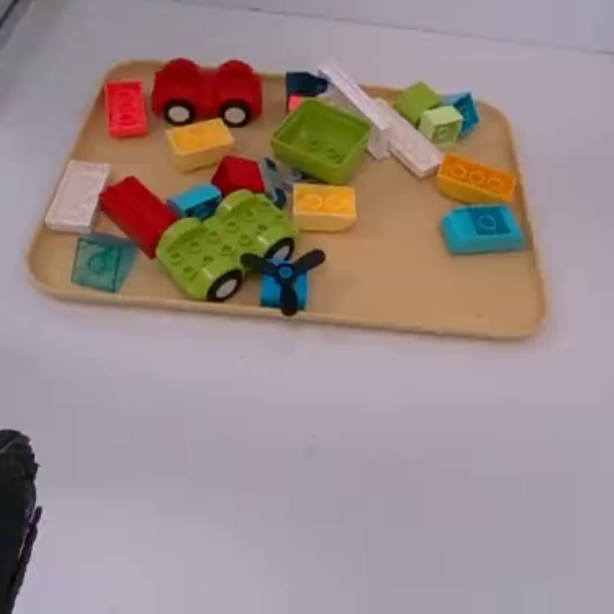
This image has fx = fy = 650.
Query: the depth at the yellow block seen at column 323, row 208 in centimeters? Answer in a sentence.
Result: As far as I can tell, the yellow block seen at column 323, row 208 is 49.7cm from the camera.
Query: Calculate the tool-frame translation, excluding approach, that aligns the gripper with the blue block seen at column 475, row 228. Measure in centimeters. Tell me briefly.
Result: Move the gripper 10.4cm to the right and 14.9cm down.
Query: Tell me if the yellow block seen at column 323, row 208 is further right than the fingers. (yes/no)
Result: no
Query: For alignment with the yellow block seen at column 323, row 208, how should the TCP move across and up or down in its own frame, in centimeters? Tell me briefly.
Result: It's 1.6cm to the left and 13.0cm down.
